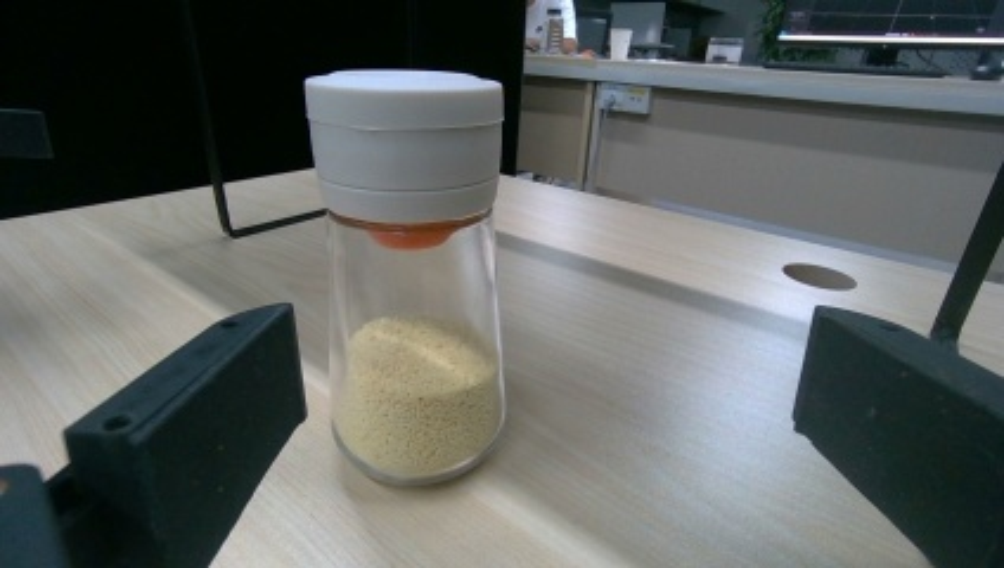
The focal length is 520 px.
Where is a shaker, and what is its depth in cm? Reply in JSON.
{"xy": [408, 273], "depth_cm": 14.4}
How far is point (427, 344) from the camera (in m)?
0.153
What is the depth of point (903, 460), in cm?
7.3
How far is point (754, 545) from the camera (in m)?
0.171
